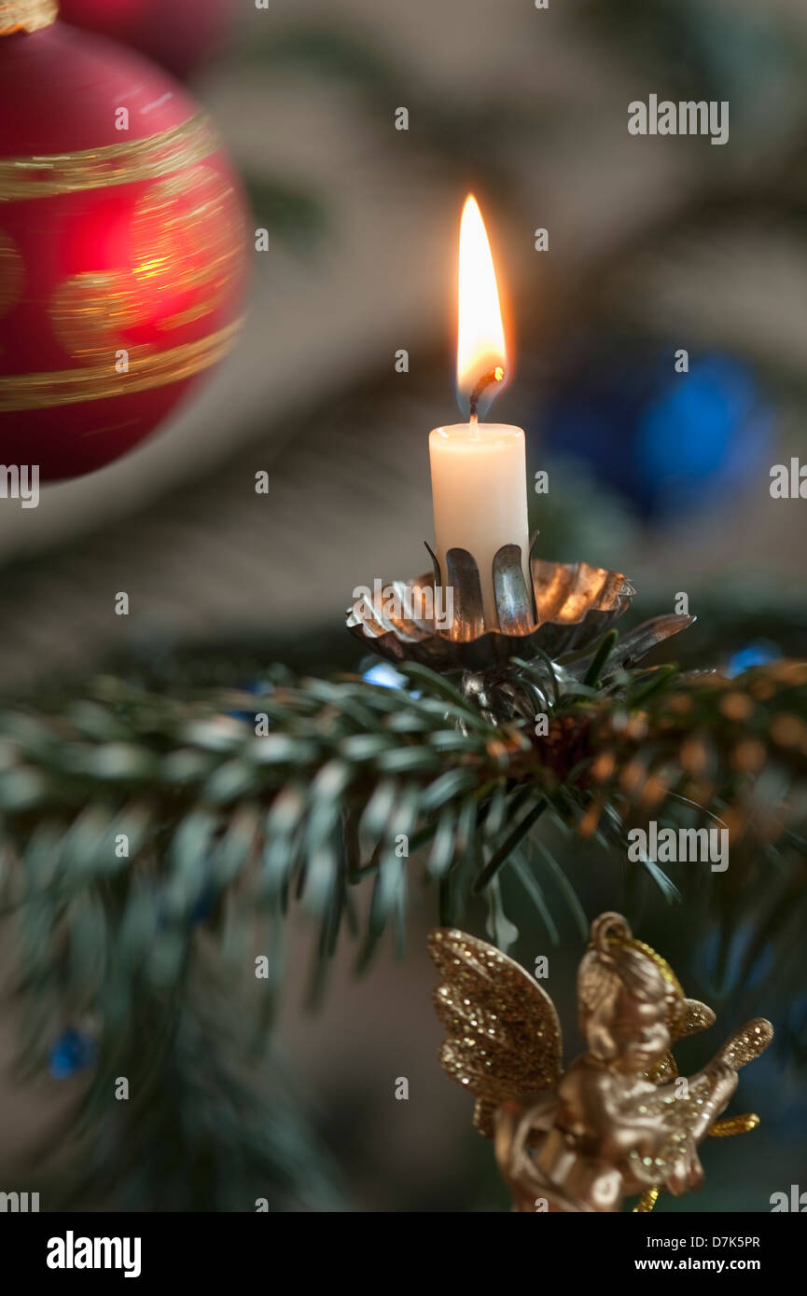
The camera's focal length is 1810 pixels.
Which is physically bigger? the lit candle located at 475,445 or the candle flame
The lit candle

How far are the candle flame located at 478,315 and the golden angel ornament located at 601,1087 from each other (inches)?
4.4 inches

Looking at the lit candle located at 475,445, how wide is it (inches)?
0.5 inches

What does the golden angel ornament measure across (inches)?
1.5 inches

How long is the metal candle holder please (inches)?
1.7 inches

how far apart the metal candle holder located at 518,609 and the lit candle located at 475,445
Give it in inches.
0.9 inches

